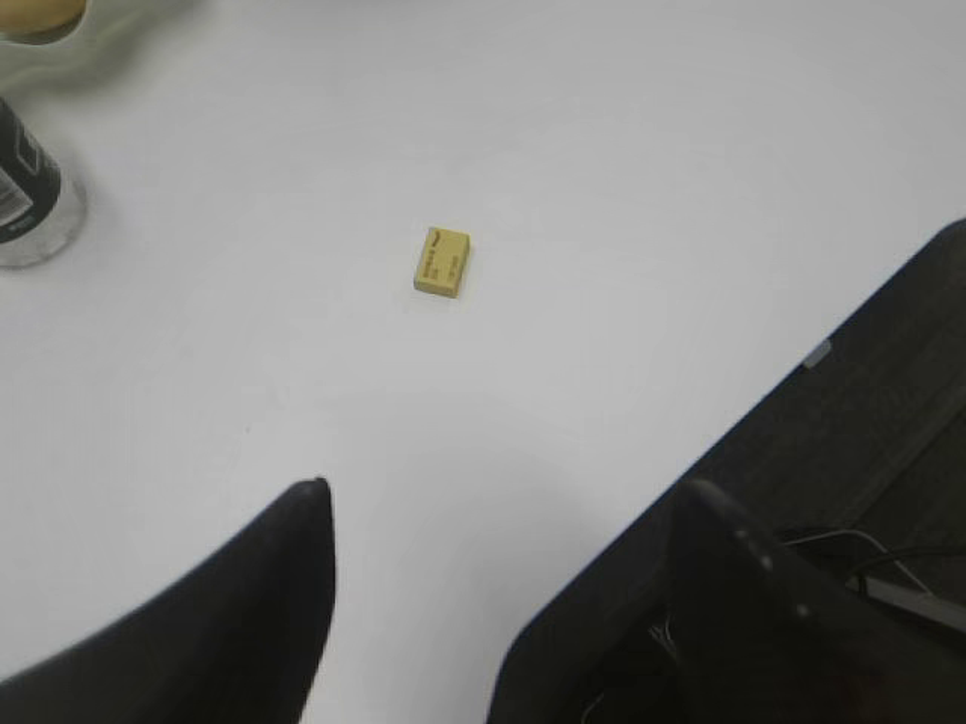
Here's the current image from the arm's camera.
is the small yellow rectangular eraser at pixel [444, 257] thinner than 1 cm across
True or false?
False.

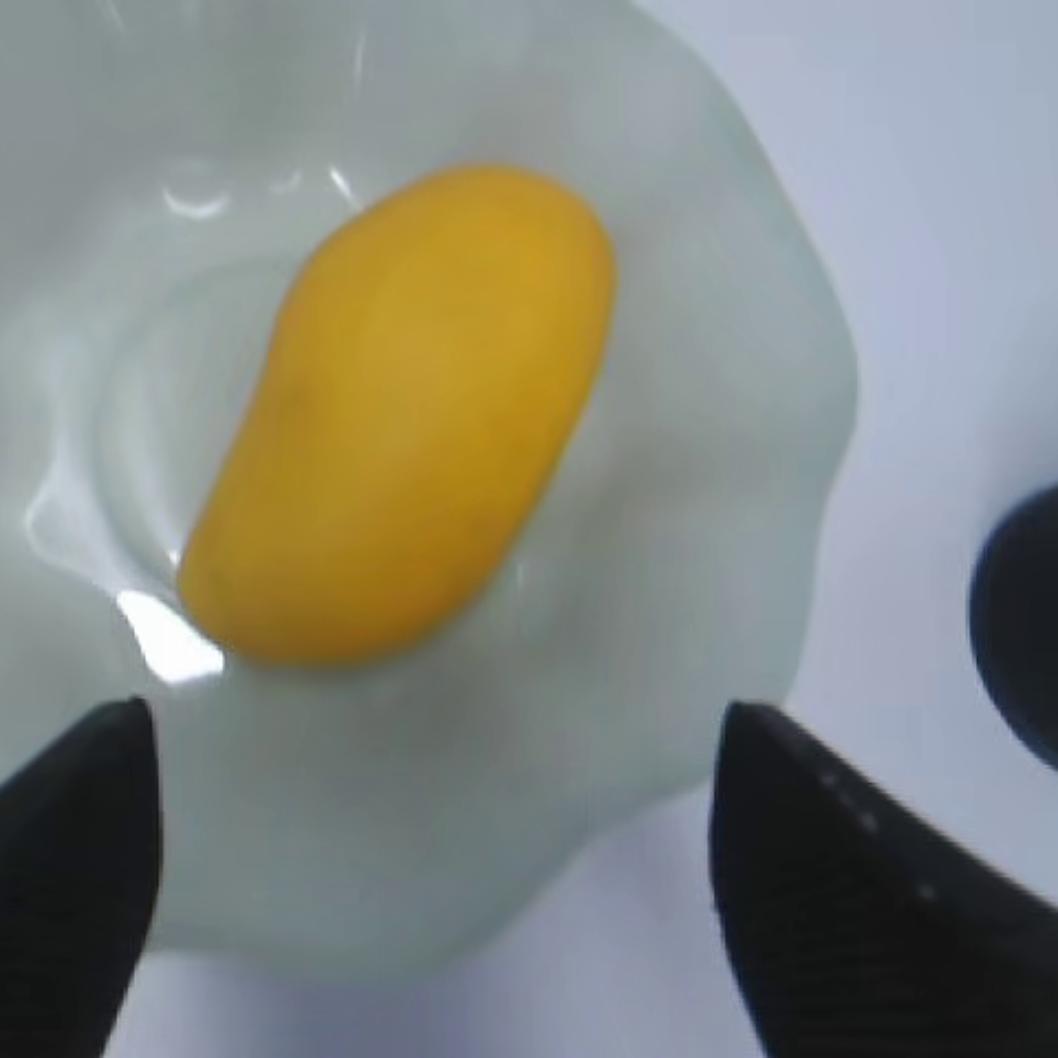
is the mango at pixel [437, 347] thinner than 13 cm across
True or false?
True.

